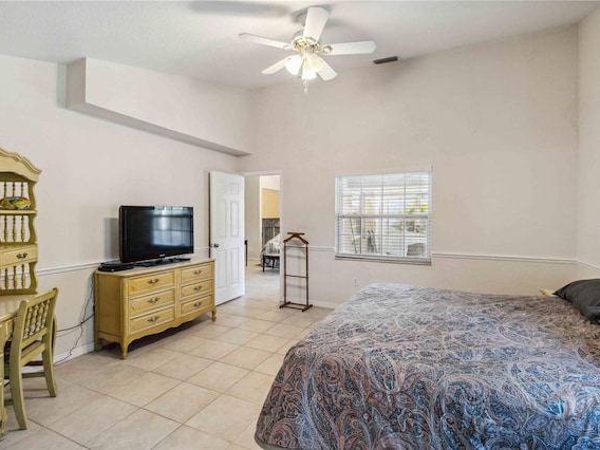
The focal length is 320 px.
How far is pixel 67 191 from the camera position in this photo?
10.4 ft

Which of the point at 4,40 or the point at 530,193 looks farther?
the point at 530,193

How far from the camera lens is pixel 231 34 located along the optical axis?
10.2 ft

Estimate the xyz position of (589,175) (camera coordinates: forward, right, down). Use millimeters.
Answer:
(3157, 2830, -479)

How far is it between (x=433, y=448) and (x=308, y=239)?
379 centimetres

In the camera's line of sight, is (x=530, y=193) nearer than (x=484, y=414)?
No

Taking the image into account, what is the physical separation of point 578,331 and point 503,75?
3.10 metres

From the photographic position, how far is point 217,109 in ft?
15.3

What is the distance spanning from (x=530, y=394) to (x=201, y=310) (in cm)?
359

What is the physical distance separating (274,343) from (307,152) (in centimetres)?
281

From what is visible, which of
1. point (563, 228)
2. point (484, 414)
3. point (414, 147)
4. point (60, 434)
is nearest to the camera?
point (484, 414)

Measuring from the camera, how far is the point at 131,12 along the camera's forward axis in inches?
98.7

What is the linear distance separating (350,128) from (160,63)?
253 cm

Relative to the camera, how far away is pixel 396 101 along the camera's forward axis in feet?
14.2

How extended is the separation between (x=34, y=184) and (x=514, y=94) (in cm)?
488

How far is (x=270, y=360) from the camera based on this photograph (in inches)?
124

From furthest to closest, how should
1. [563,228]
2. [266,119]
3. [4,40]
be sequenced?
[266,119] > [563,228] > [4,40]

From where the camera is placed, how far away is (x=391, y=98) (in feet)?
14.3

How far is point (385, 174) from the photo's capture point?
4.50m

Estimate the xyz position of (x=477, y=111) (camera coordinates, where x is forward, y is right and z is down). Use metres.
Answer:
(3.89, 2.14, -1.36)

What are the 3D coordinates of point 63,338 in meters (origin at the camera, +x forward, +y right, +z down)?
(3.15, -2.29, 1.10)

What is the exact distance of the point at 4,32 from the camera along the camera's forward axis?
96.9 inches
